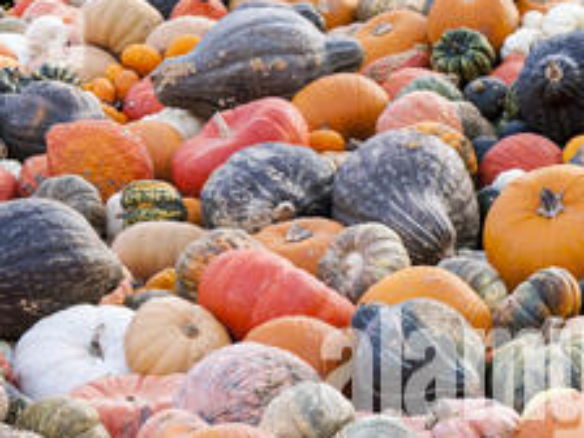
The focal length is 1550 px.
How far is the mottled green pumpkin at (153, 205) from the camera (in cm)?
795.5
